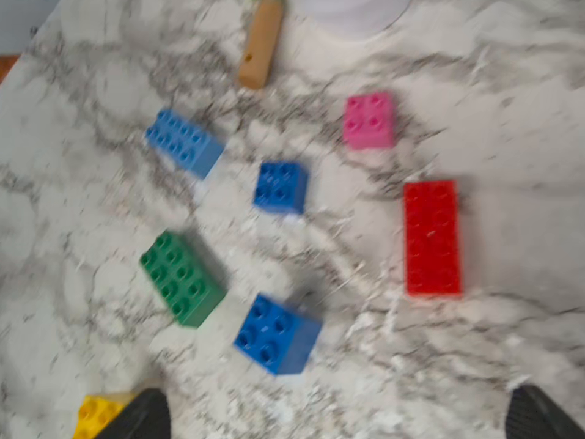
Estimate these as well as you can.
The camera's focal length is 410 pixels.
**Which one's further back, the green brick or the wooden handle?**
wooden handle

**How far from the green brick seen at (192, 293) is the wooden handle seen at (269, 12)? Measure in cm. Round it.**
22

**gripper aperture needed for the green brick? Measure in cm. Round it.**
3

